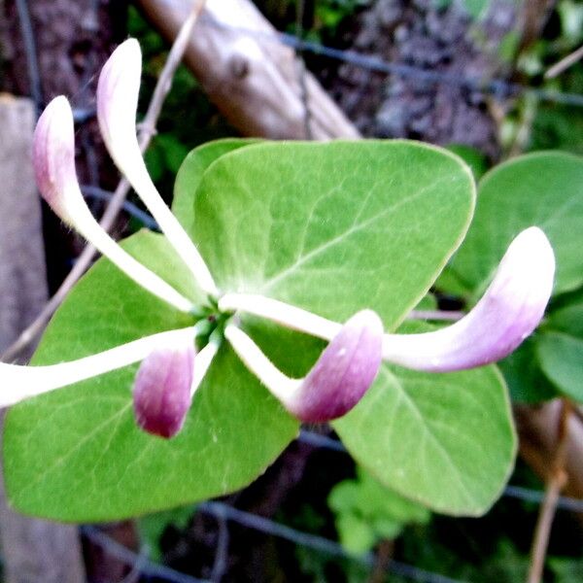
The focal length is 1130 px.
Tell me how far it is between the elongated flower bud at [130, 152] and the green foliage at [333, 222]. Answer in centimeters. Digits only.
2.9
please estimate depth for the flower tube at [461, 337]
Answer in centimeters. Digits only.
13.3
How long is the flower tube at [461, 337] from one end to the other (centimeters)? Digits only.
3.8
